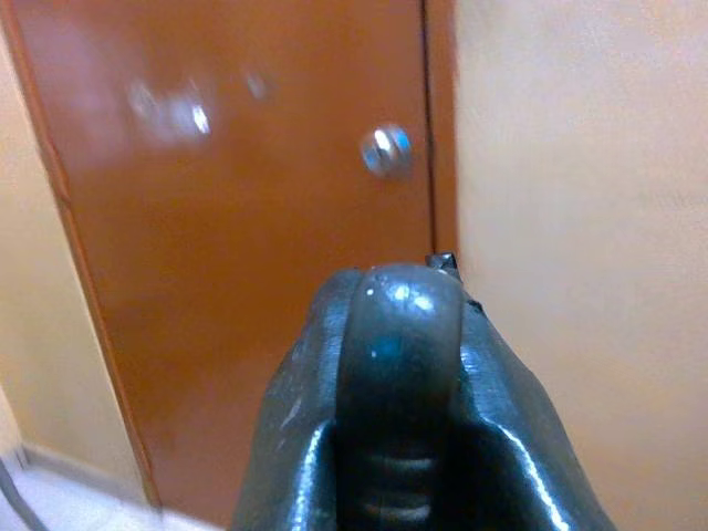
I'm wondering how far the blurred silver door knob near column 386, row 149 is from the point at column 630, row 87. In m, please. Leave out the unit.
0.283

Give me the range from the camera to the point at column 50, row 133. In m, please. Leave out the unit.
0.907

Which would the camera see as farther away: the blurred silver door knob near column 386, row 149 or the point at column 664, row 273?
blurred silver door knob near column 386, row 149

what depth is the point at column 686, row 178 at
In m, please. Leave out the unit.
0.480

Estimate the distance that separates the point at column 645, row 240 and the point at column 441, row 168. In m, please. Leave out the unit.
0.251

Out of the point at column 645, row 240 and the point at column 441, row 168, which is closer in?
point at column 645, row 240

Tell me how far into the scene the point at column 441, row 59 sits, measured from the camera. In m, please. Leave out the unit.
0.548

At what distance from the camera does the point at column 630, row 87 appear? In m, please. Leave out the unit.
0.473

